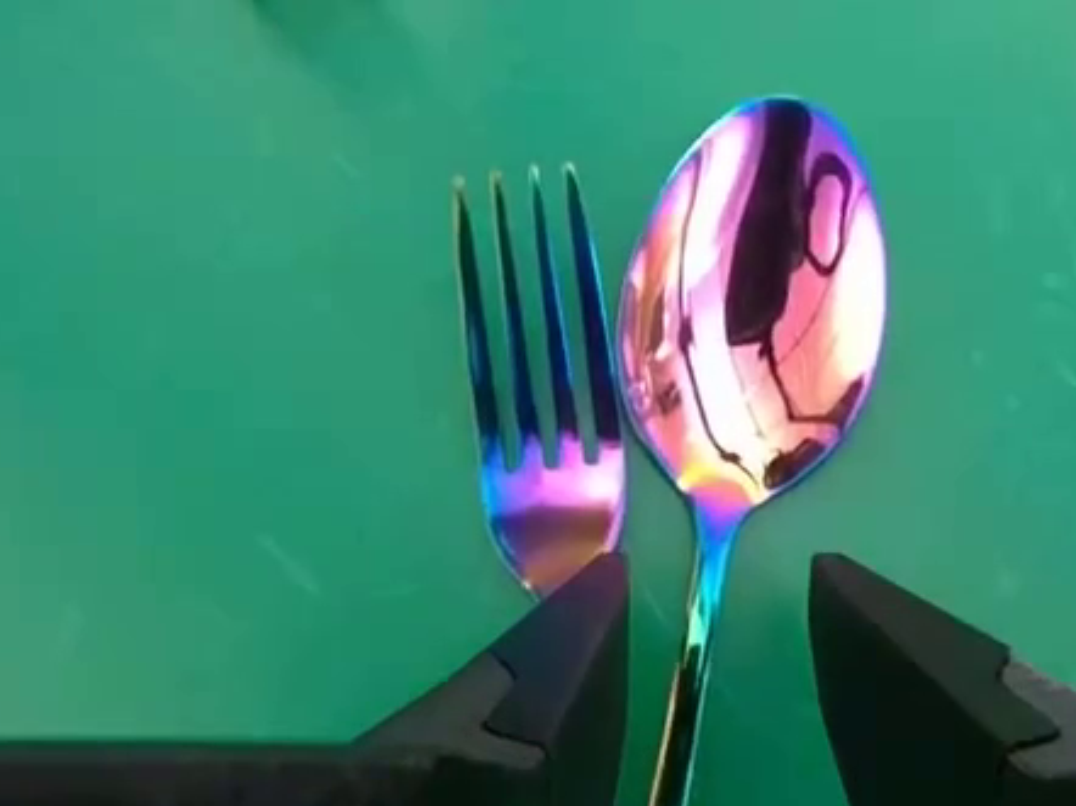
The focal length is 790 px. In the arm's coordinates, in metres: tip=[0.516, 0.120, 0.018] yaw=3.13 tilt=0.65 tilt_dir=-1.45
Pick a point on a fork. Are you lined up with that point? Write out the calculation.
Fork: pixel (556, 497)
Where the gripper would land, going straight down: (726, 582)
Error right in the picture: about -0.026 m
Error up in the picture: about 0.013 m
Picture right, in the arm's axes = (cos(yaw), sin(yaw)) = (cos(3.13), sin(3.13)) = (-1.000, 0.012)
Picture up, in the arm's axes = (-sin(yaw), cos(yaw)) = (-0.012, -1.000)
Move = error right * picture right + error up * picture up = -0.026 * (-1.000, 0.012) + 0.013 * (-0.012, -1.000) = (0.026, -0.013) m
Target = tip + move = (0.516, 0.120) + (0.026, -0.013) = (0.542, 0.107) m
Distance to move = sqrt(0.026^2 + (-0.013)^2) = 0.029 m
Lined up (within 0.02 m)? 0.029 >= 0.02, so no
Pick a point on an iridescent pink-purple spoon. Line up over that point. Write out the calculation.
Iridescent pink-purple spoon: pixel (753, 269)
Where the gripper would land, going straight down: (726, 582)
Error right in the picture: about 0.004 m
Error up in the picture: about 0.046 m
Picture right, in the arm's axes = (cos(yaw), sin(yaw)) = (cos(3.13), sin(3.13)) = (-1.000, 0.012)
Picture up, in the arm's axes = (-sin(yaw), cos(yaw)) = (-0.012, -1.000)
Move = error right * picture right + error up * picture up = 0.004 * (-1.000, 0.012) + 0.046 * (-0.012, -1.000) = (-0.005, -0.046) m
Target = tip + move = (0.516, 0.120) + (-0.005, -0.046) = (0.511, 0.074) m
Distance to move = sqrt((-0.005)^2 + (-0.046)^2) = 0.046 m
Lined up to begin with (within 0.02 m)? 0.046 >= 0.02, so no
